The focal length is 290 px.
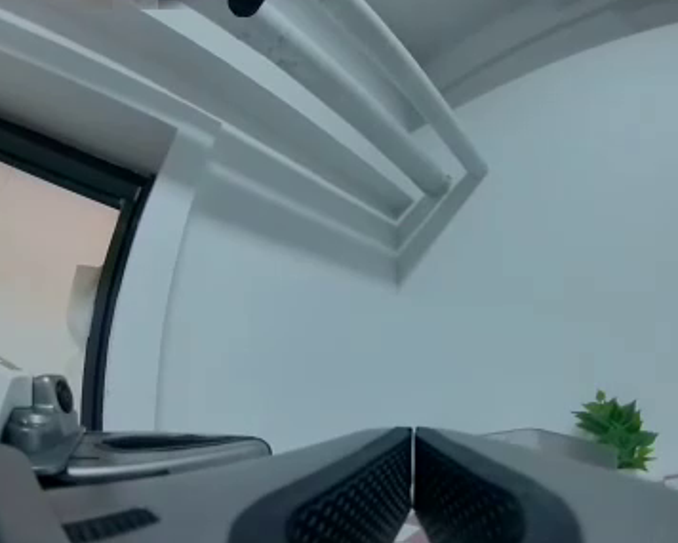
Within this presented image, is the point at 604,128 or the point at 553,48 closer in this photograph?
the point at 604,128

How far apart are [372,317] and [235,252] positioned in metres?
0.560

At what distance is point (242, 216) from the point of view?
34.75 inches

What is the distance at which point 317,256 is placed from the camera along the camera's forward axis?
1.032m

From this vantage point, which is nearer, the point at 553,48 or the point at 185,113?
the point at 185,113

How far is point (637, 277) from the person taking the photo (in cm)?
57.8

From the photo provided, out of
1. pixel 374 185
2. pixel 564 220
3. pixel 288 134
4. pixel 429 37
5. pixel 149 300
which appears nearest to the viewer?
pixel 149 300

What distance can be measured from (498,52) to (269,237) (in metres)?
1.784

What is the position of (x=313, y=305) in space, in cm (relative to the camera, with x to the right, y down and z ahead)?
(-8.5, 11.1, 95.1)

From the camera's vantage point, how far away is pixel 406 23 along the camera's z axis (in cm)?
163.7

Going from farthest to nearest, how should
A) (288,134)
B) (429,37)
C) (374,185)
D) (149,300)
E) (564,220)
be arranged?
1. (429,37)
2. (374,185)
3. (288,134)
4. (564,220)
5. (149,300)

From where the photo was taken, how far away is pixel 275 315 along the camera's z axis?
853 millimetres

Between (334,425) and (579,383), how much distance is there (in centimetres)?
79.4

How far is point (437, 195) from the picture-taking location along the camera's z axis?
4.097 ft

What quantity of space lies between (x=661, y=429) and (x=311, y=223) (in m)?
1.336

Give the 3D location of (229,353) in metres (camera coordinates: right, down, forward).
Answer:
(-0.286, 0.204, 0.729)

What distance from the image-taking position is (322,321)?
957 millimetres

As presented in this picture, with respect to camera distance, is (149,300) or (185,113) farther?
(185,113)

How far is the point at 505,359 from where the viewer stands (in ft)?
2.764

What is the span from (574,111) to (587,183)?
37.1cm

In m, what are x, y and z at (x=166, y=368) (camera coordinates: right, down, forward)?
(-0.400, 0.211, 0.618)

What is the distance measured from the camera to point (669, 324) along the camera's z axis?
0.473 m

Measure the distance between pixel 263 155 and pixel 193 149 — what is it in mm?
280
